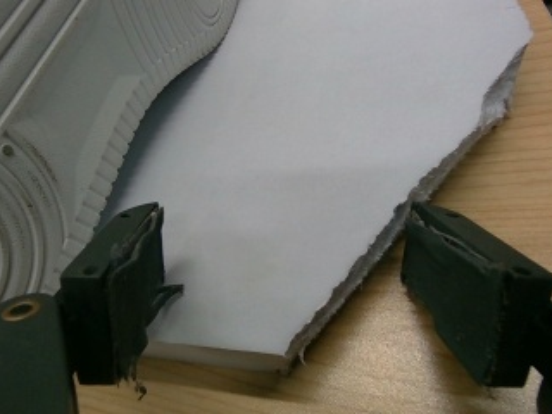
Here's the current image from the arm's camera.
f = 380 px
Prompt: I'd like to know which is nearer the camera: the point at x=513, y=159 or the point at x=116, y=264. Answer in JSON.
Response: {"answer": "point at x=116, y=264"}

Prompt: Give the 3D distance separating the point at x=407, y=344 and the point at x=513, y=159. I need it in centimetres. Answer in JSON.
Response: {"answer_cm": 7.0}

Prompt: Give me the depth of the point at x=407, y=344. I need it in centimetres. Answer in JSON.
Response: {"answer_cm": 9.9}

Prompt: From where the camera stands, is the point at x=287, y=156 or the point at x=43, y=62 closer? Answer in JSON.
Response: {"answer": "point at x=43, y=62"}

